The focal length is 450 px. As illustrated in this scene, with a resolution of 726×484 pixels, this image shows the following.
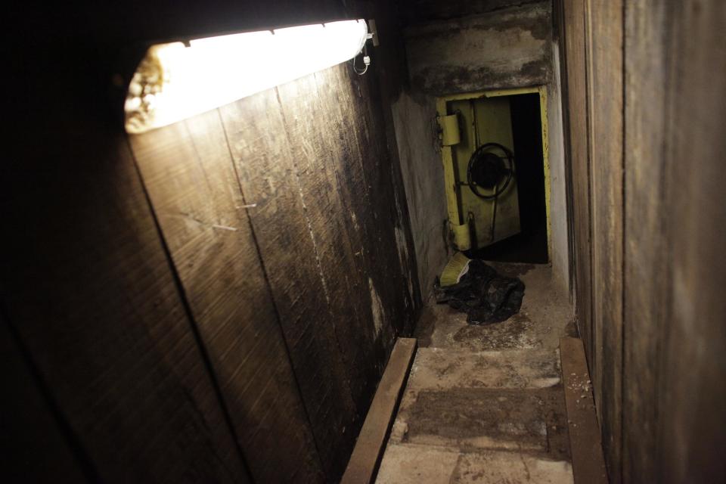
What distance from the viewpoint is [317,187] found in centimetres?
262

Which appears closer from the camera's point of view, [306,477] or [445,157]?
[306,477]

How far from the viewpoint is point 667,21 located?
859 millimetres

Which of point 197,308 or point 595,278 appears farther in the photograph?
point 595,278

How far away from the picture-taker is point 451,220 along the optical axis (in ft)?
18.8

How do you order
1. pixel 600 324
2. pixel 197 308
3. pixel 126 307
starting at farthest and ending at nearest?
pixel 600 324, pixel 197 308, pixel 126 307

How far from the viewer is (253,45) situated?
5.53ft

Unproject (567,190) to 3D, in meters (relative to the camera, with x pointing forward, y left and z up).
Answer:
(3.63, -1.63, 0.41)

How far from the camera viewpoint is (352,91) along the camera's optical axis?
327 centimetres

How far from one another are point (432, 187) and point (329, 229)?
270cm

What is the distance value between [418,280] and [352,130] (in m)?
1.93

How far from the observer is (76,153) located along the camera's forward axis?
127 centimetres

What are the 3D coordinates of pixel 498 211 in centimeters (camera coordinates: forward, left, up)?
(623, -186, 42)

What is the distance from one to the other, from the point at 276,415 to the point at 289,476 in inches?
12.1

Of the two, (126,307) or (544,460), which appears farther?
(544,460)

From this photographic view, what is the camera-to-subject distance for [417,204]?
4.70 m

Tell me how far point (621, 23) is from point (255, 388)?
1.83m

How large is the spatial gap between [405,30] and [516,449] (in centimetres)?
388

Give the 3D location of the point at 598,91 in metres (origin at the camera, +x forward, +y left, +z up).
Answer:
(1.59, -0.83, 0.53)

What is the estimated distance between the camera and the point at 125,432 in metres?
1.34

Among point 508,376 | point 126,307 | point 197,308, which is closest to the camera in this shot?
point 126,307

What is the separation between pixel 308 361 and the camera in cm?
238

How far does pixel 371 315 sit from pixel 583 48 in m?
2.11
